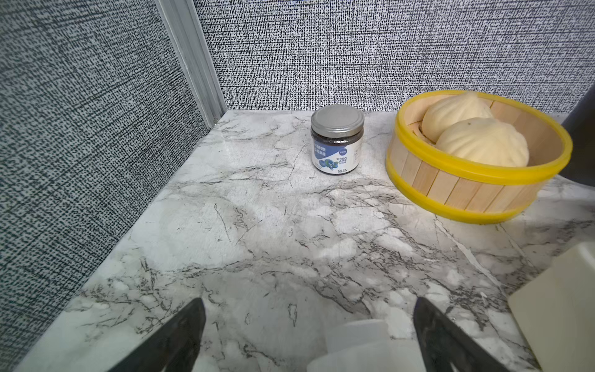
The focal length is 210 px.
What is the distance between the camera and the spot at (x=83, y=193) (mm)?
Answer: approx. 246 mm
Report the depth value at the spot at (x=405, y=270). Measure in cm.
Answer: approx. 18.8 cm
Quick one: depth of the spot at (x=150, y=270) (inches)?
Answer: approx. 7.9 in
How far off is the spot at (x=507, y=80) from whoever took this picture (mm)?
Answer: approx. 353 mm
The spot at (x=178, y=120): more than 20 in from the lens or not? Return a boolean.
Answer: false
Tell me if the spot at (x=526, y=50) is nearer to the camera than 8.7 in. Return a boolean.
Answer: false
